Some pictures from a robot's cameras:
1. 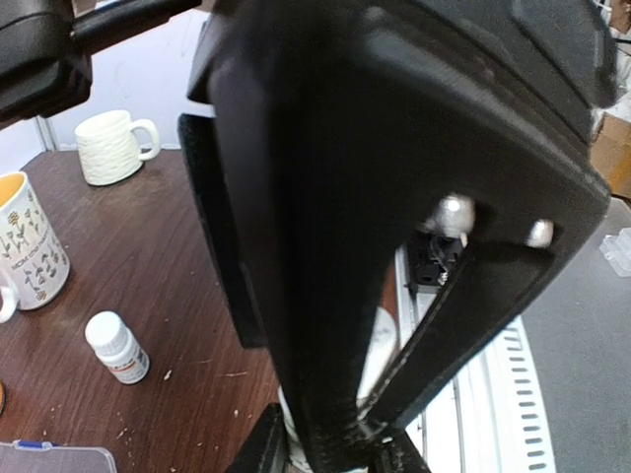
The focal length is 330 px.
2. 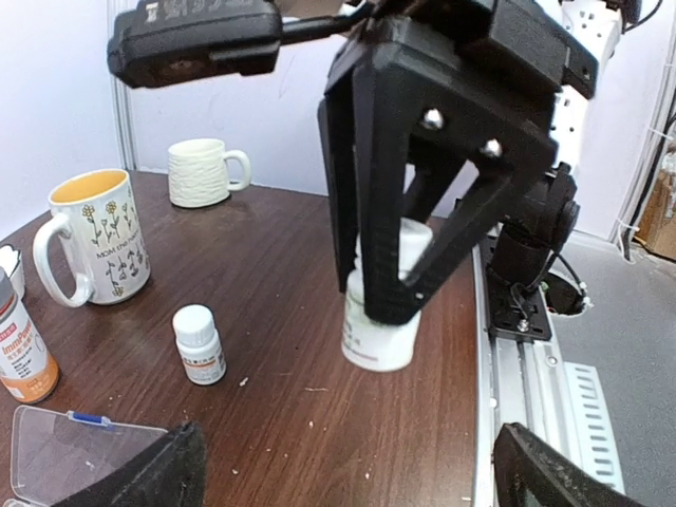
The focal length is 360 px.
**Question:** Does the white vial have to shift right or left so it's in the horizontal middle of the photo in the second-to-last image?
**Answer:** Right

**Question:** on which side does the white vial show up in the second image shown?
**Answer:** Left

